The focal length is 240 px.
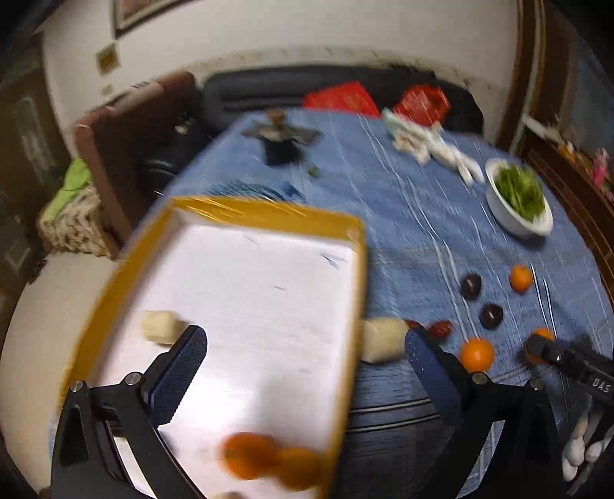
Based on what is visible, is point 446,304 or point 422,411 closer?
point 422,411

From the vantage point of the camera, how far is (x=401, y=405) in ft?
0.486

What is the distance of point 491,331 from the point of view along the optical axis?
7.10 inches

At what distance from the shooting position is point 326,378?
166 mm

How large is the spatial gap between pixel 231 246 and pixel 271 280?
0.213 feet

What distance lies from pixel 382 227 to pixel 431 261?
2.77 inches

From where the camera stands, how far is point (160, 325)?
16.5 cm

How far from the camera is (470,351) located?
0.500ft

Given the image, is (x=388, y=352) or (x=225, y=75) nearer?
(x=388, y=352)

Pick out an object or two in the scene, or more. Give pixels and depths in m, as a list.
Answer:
- pale chunk [159,326]: 0.164 m
- yellow box [268,214]: 0.243 m

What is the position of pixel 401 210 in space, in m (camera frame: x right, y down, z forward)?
(0.126, -0.063, 0.290)

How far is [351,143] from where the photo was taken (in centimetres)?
42.2

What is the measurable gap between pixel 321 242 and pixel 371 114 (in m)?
0.981

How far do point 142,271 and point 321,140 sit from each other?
39.6cm

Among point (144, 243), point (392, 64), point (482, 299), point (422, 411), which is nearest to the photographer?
point (422, 411)

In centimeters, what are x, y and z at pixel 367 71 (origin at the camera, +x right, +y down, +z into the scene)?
(36.0, -108.8, 102.7)

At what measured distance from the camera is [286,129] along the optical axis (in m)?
0.350

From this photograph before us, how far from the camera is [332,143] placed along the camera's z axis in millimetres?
425
